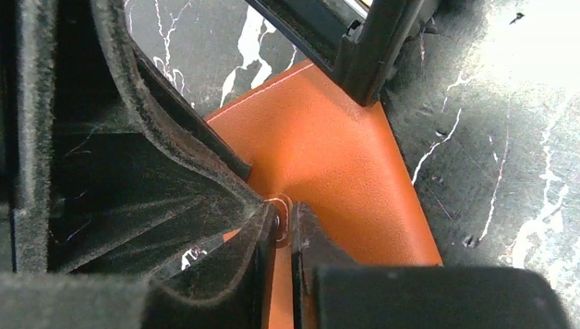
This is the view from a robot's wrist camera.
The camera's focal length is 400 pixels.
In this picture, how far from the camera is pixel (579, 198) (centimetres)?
12.8 centimetres

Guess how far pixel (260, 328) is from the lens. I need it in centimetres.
10.7 centimetres

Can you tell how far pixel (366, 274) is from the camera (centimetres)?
3.4 centimetres

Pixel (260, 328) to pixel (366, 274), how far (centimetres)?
8.2 centimetres

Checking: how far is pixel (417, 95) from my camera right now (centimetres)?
14.7 centimetres

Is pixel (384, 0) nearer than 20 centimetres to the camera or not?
yep

